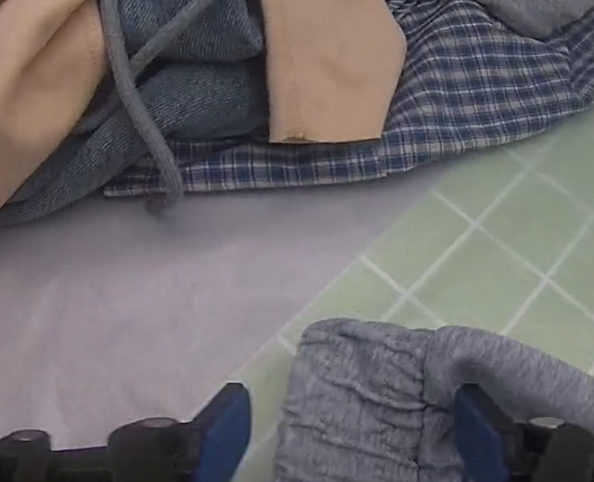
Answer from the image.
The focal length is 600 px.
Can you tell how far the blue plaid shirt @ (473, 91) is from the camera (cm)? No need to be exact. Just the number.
26

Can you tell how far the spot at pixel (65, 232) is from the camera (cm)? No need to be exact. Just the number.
23

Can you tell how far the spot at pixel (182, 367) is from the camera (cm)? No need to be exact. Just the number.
20

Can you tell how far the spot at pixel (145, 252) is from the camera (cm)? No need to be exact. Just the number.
23

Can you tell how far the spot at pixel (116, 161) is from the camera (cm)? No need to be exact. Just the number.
22

